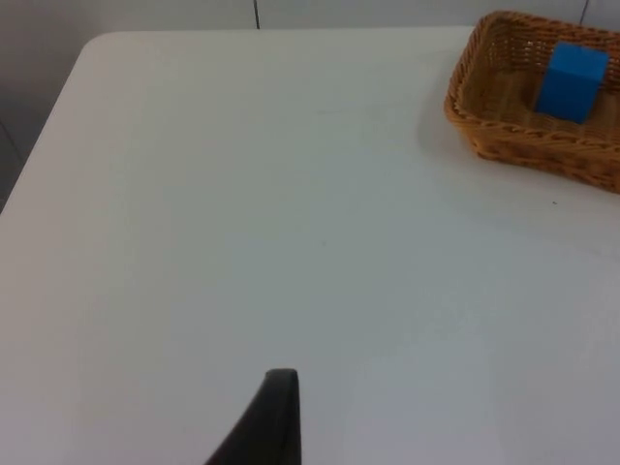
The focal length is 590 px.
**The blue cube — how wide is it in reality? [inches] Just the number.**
1.9

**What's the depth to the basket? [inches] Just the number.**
24.9

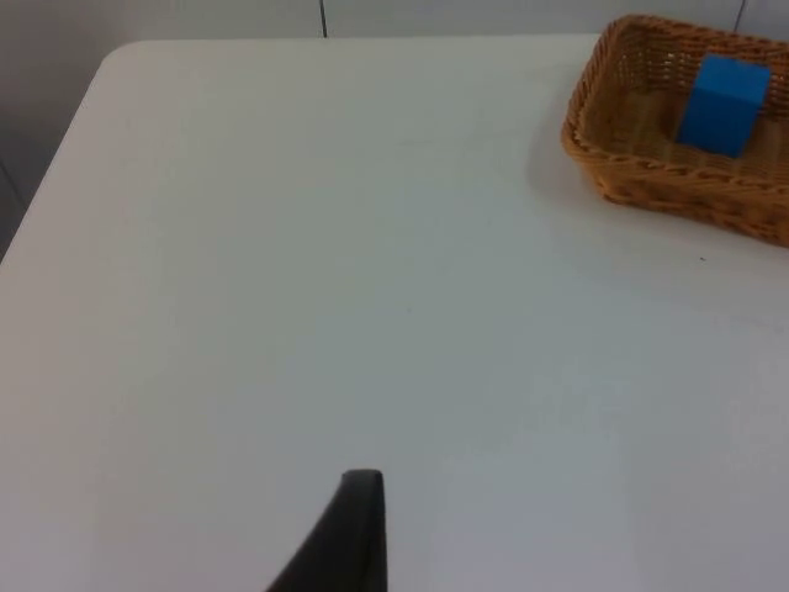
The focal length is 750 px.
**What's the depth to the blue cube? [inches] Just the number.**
21.8

